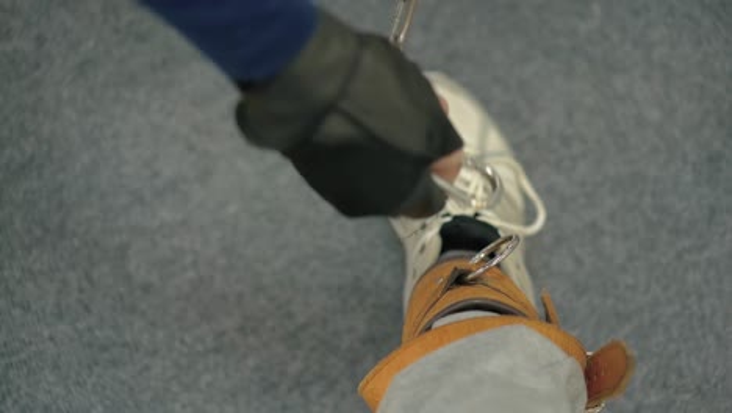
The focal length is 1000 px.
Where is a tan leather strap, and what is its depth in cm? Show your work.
Position in the image: (462, 294)
Endpoints: (409, 304), (520, 290)
Apparent size = √((520 − 409)² + (304 − 290)²) = 112 px
Real size ≈ 9.8 cm
Distance from the camera = focal length × real size ÷ apparent size = 1000 × 9.8 ÷ 112 = 87.5 cm
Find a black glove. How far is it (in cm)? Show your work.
Position in the image: (354, 122)
Endpoints: (282, 72), (443, 194)
Apparent size = √((443 − 282)² + (194 − 72)²) = 202 px
Real size ≈ 13.8 cm
Distance from the camera = focal length × real size ÷ apparent size = 1000 × 13.8 ÷ 202 = 68.3 cm
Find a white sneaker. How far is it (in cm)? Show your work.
Position in the image: (474, 191)
Endpoints: (405, 307), (480, 107)
Apparent size = √((480 − 405)² + (307 − 107)²) = 214 px
Real size ≈ 22.1 cm
Distance from the camera = focal length × real size ÷ apparent size = 1000 × 22.1 ÷ 214 = 103.3 cm
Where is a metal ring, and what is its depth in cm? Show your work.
Position in the image: (498, 257)
Endpoints: (463, 279), (516, 235)
Apparent size = √((516 − 463)² + (279 − 235)²) = 69 px
Real size ≈ 6.1 cm
Distance from the camera = focal length × real size ÷ apparent size = 1000 × 6.1 ÷ 69 = 88.4 cm
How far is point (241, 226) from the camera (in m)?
1.089
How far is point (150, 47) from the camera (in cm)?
113.5
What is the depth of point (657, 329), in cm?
105.4
